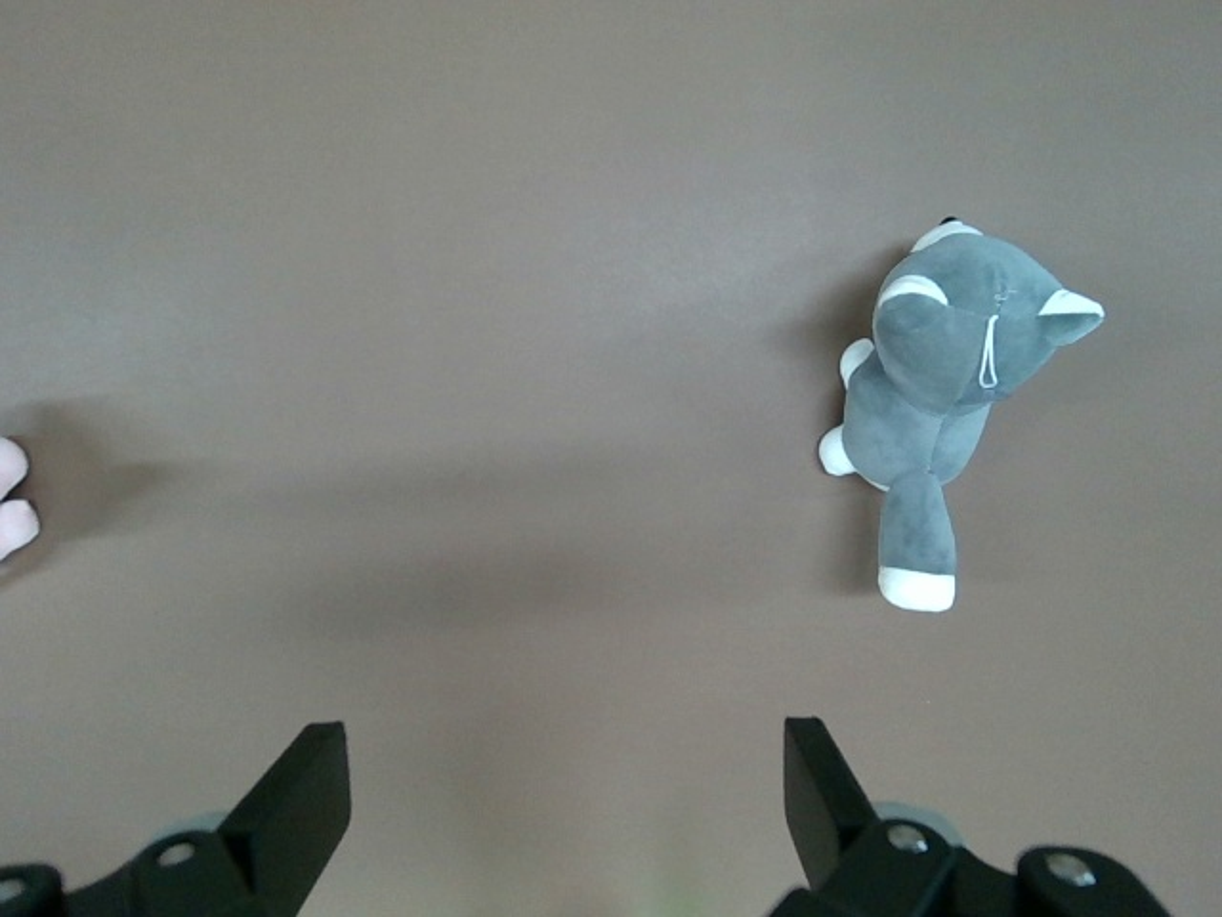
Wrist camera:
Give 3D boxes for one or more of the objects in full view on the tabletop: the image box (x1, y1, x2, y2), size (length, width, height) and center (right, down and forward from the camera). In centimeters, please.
gray plush toy: [819, 218, 1104, 611], [26.0, 12.5, 15.2], [21.5, -3.4, 53.5] cm

